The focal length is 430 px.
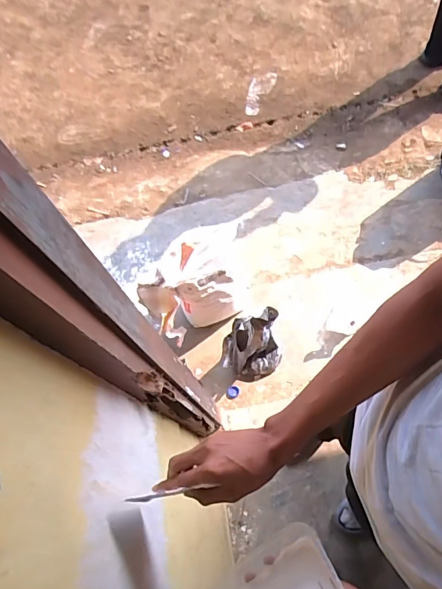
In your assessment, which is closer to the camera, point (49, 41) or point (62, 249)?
point (62, 249)

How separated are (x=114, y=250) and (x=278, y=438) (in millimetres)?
1479

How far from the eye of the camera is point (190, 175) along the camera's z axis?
1.928 metres

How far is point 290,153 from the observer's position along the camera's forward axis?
6.220 feet

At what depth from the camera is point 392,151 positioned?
1.865 m

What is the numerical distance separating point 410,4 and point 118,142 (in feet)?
5.036

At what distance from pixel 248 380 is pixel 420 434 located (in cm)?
114.7

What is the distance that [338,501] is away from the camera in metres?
1.224

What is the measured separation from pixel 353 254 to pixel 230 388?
0.708 meters

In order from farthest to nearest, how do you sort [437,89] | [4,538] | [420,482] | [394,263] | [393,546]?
[437,89]
[394,263]
[393,546]
[420,482]
[4,538]

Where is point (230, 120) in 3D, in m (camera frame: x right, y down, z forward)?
(0.052, -0.777, 2.044)

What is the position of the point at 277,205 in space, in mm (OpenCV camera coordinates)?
(233, -350, 1766)

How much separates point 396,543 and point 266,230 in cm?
142.6

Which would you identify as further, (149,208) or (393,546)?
(149,208)

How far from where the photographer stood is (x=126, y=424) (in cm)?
59.5

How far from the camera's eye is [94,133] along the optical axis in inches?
81.51

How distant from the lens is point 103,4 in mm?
2296

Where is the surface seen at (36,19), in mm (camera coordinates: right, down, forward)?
(-881, -1313, 2318)

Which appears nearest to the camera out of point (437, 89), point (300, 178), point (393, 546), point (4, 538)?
point (4, 538)

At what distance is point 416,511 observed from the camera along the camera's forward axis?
36.1 cm

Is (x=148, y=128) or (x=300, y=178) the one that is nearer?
(x=300, y=178)

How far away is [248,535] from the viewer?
1222 mm

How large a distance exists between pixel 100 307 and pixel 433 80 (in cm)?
217.3
